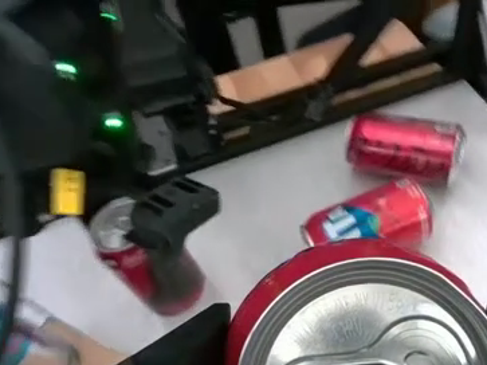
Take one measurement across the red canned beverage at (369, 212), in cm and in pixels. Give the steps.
Physical size ≈ 10.7 cm
Opposite edges: (317, 212), (431, 212)
Apparent size = 431 - 317 = 114 px
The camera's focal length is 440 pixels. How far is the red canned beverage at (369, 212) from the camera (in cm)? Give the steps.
Distance = focal length * physical size / apparent size = 440 * 10.7 / 114 = 41.3 cm
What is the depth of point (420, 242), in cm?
41.8
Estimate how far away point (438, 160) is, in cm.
44.1
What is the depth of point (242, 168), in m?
0.539
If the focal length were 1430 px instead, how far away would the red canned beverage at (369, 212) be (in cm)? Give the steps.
Distance = focal length * physical size / apparent size = 1430 * 10.7 / 114 = 134.2 cm
